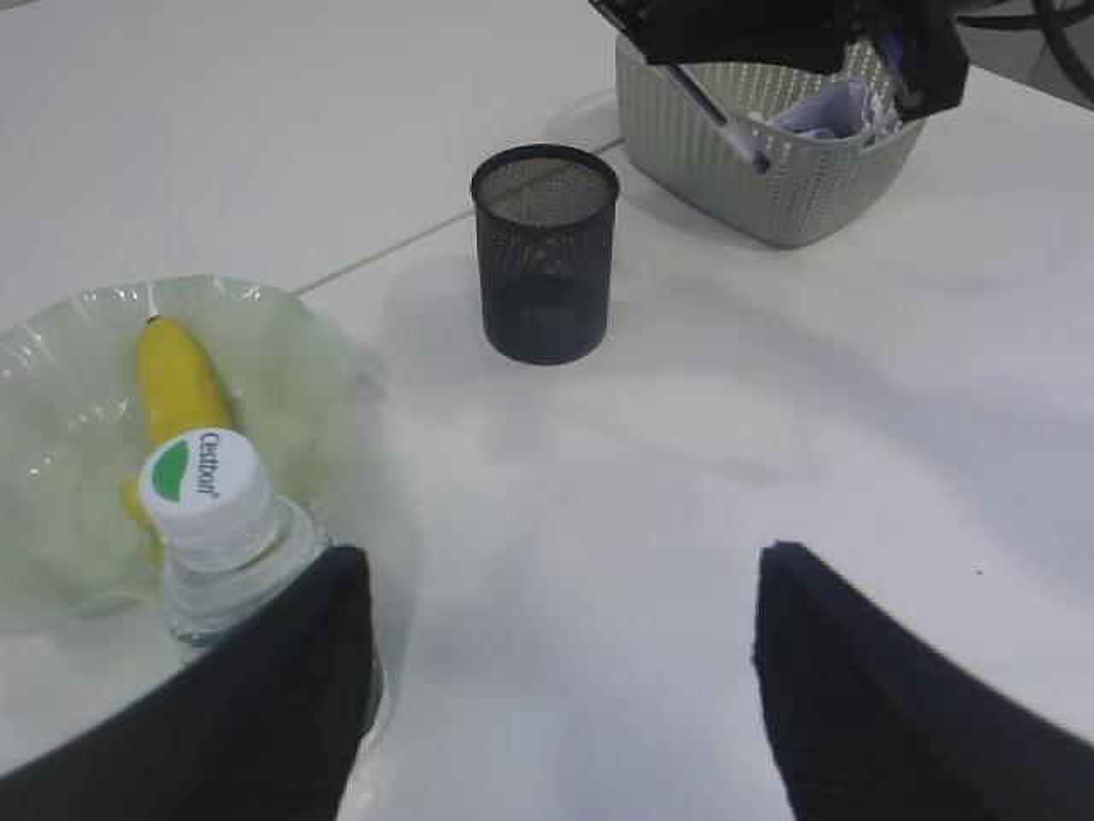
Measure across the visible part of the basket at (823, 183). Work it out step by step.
Physical span ≈ 20.6 cm
Edges: (625, 139), (912, 147)
Apparent span = √((912 − 625)² + (147 − 139)²) = 287 px
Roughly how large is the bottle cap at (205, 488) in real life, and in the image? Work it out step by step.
Physical span ≈ 4.0 cm
Edges: (179, 437), (242, 562)
Apparent span = √((242 − 179)² + (562 − 437)²) = 140 px
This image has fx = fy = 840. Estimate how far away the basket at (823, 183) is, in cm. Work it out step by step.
Distance from the camera = focal length × physical span / apparent span = 840 × 20.6 / 287 = 60.3 cm
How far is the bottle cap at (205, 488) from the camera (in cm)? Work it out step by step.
Distance from the camera = focal length × physical span / apparent span = 840 × 4.0 / 140 = 24.0 cm
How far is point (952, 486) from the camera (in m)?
0.45
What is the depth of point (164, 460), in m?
0.23
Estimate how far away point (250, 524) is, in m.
0.24
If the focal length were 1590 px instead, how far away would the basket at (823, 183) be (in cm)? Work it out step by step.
Distance from the camera = focal length × physical span / apparent span = 1590 × 20.6 / 287 = 114.1 cm
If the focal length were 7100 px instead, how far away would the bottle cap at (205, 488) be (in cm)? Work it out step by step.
Distance from the camera = focal length × physical span / apparent span = 7100 × 4.0 / 140 = 202.9 cm
